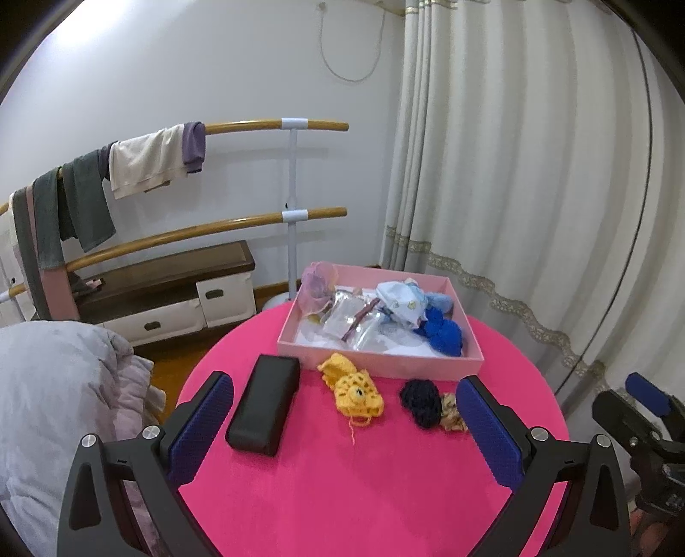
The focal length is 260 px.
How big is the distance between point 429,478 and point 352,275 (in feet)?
1.30

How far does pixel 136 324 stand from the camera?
1.08 m

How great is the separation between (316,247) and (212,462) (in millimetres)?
1652

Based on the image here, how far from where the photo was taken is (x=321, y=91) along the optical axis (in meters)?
1.19

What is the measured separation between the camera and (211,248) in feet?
4.52

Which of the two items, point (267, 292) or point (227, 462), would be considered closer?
point (227, 462)

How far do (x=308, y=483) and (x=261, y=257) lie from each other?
154.2cm

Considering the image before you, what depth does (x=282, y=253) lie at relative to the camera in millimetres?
1679

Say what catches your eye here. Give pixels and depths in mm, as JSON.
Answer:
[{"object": "printed cloth", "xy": [402, 302], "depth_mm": 413}, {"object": "blue knit", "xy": [443, 334], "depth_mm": 386}, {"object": "round table", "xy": [342, 492], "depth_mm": 224}]

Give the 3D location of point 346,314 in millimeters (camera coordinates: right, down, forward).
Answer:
(4, 24, 420)

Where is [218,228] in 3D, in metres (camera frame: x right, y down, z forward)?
(-0.567, -0.321, 1.085)

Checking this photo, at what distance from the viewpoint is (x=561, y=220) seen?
2.447 feet

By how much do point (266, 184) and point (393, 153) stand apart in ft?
2.94

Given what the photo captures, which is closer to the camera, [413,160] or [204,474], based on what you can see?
[204,474]

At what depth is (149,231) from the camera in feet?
3.86

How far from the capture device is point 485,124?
2.925 ft

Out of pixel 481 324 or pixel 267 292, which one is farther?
pixel 267 292

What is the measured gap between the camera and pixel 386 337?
0.43 meters
